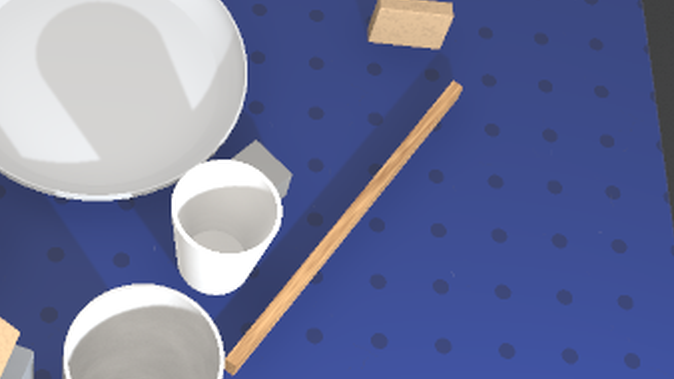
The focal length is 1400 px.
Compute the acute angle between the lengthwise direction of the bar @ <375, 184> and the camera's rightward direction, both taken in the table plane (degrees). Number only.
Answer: 56
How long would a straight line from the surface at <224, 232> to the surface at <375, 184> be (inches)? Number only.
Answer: 4.4
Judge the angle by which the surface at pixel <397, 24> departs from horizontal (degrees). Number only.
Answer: 90
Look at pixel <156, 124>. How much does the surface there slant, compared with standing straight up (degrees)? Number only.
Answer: 90
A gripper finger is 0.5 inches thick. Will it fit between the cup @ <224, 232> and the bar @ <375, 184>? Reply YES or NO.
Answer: YES.
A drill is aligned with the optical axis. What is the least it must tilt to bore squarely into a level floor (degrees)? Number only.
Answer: 31
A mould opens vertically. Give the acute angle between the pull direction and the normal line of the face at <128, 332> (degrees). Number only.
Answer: 88
